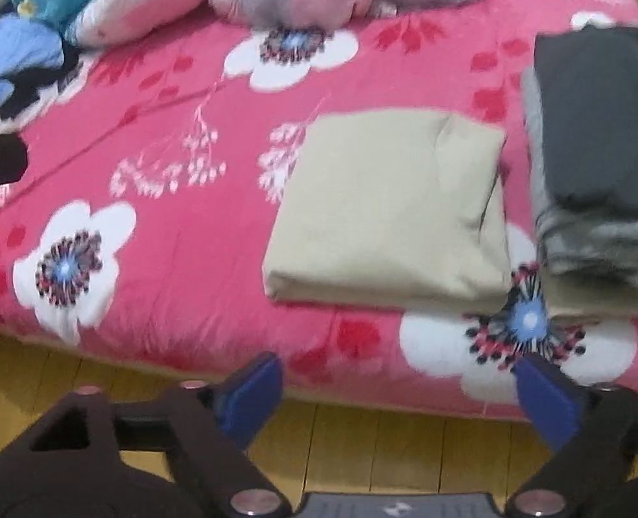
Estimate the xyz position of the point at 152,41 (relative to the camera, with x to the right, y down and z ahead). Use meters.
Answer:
(-0.360, -0.444, 0.887)

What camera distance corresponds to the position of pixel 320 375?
48.4 cm

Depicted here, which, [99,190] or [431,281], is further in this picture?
[99,190]

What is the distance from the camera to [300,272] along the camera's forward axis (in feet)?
1.553

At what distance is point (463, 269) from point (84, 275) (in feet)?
1.588

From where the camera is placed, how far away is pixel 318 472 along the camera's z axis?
88.3cm

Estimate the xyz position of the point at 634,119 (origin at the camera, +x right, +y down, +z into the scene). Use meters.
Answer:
(0.243, -0.112, 0.307)

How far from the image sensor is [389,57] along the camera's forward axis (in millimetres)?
685

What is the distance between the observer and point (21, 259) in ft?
2.155

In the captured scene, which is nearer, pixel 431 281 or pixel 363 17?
pixel 431 281

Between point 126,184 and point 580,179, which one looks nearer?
point 580,179

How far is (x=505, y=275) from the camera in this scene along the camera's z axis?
423 millimetres

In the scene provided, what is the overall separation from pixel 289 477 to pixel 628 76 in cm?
87.9

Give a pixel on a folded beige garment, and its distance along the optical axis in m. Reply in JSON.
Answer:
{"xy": [394, 214], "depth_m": 0.478}

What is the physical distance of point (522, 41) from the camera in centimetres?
64.1

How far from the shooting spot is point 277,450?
3.027 feet

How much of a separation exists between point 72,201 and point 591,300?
0.719m

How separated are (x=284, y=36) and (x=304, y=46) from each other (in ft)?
0.193

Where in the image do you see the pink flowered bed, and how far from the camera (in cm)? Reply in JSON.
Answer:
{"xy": [164, 155], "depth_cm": 68.5}
